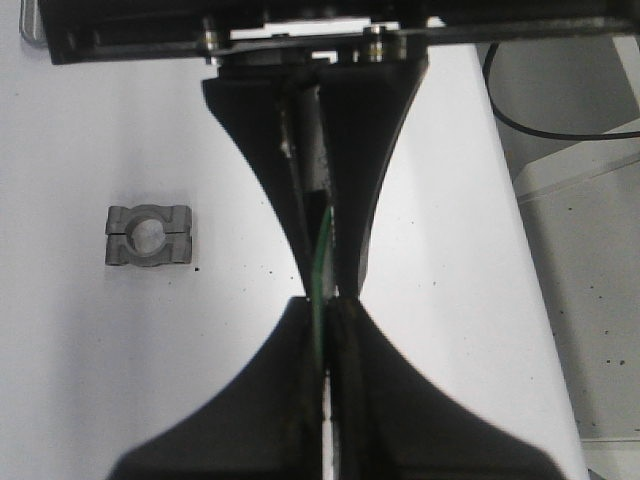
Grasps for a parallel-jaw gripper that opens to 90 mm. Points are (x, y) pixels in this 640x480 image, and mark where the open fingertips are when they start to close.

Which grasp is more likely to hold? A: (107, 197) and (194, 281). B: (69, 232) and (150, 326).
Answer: A

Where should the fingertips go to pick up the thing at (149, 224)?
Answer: [[147, 284], [156, 191]]

